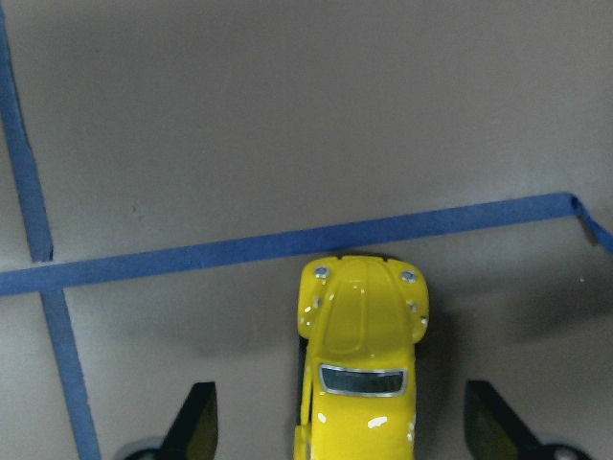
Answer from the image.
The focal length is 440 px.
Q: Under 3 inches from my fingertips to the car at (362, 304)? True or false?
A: true
